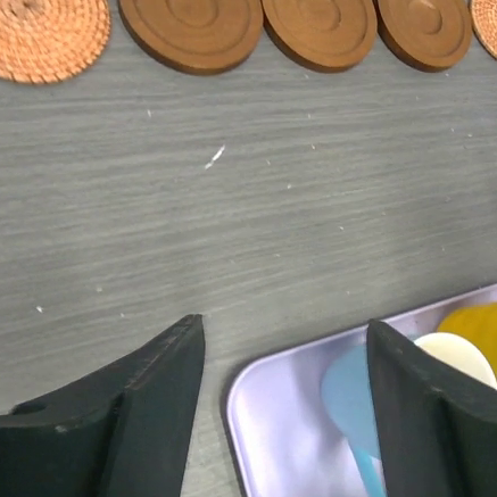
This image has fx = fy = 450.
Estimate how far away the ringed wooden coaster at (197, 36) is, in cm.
34.0
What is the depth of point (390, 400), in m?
0.105
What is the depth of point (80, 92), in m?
0.305
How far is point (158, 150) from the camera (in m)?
0.319
